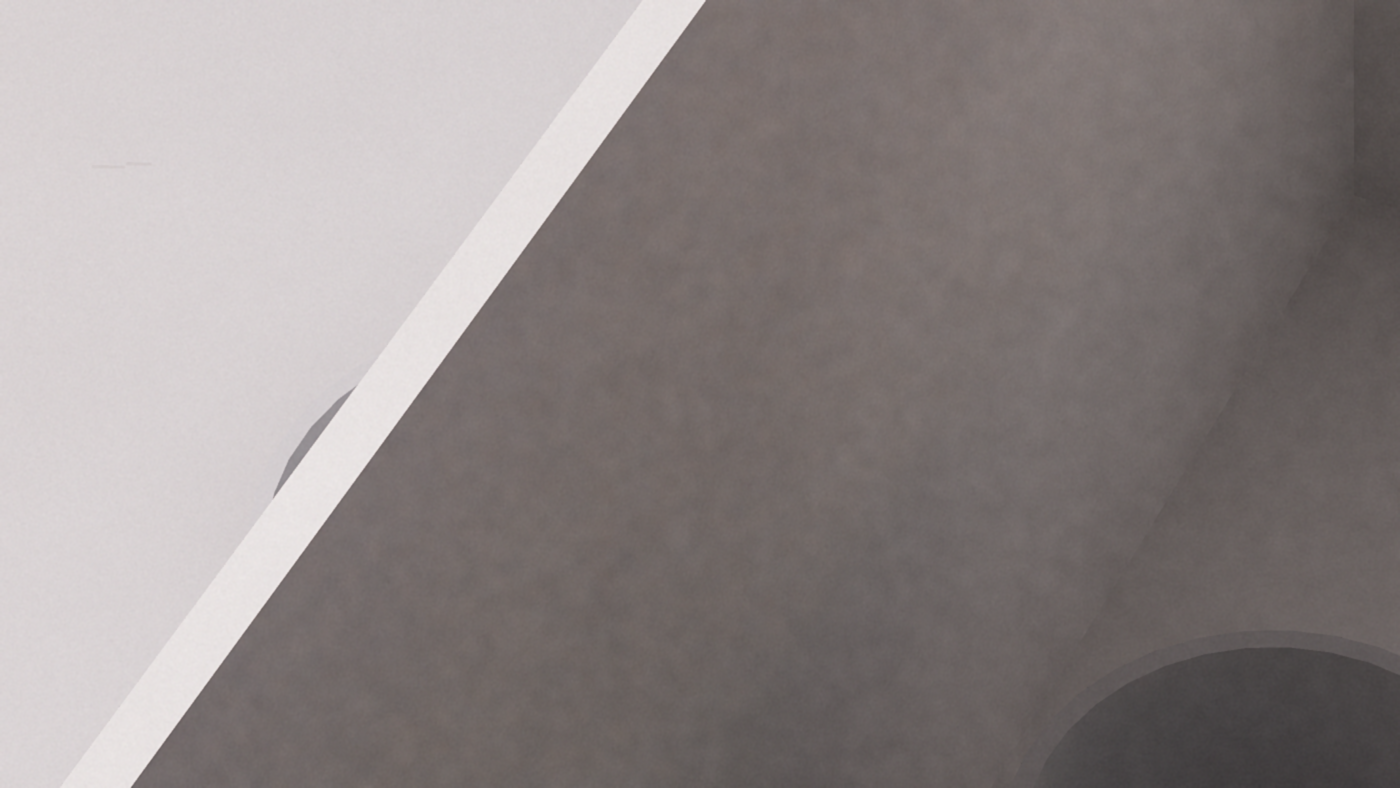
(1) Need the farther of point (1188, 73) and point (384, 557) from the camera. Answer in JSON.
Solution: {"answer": "point (1188, 73)"}
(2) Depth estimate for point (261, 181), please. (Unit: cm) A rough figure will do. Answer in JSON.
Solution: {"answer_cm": 99}
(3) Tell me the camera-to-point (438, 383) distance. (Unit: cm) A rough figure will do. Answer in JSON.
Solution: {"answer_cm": 66}
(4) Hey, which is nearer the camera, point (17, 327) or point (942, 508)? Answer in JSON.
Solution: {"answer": "point (942, 508)"}
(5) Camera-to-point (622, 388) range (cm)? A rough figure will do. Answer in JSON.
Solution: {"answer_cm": 70}
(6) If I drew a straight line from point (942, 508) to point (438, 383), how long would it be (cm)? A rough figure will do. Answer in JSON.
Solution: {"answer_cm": 18}
